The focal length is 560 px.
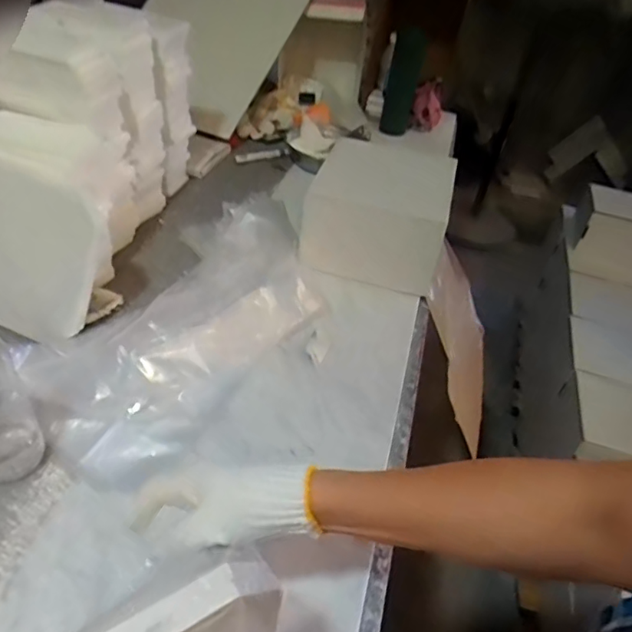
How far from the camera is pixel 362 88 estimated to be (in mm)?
1580

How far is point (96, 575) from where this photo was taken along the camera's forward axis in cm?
49.1

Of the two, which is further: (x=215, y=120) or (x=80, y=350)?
(x=215, y=120)

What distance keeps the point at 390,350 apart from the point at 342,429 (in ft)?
0.50

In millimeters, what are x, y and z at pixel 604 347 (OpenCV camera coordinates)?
(685, 74, 1322)

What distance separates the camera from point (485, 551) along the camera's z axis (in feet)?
1.23

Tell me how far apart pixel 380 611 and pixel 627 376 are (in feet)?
3.39

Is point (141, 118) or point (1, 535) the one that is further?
point (141, 118)

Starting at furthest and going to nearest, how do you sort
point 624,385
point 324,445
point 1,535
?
point 624,385 > point 324,445 > point 1,535

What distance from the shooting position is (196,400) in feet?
2.11

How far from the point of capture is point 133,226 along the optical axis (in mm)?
905

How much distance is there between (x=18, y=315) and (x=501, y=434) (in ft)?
4.83

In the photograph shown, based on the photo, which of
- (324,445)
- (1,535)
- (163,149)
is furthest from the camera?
(163,149)

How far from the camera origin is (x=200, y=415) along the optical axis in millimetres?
632

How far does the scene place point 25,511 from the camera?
0.54m

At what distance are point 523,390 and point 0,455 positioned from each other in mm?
1598

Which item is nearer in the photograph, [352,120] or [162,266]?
[162,266]

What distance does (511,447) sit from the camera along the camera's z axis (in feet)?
5.77

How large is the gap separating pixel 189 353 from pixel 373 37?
116.3cm

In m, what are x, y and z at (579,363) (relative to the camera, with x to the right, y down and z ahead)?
(0.608, 0.111, 1.282)

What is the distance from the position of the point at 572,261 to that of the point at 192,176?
3.663 feet

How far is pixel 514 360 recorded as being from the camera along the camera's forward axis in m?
1.85

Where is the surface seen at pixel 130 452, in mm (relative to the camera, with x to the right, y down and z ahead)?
(-195, 144, 585)
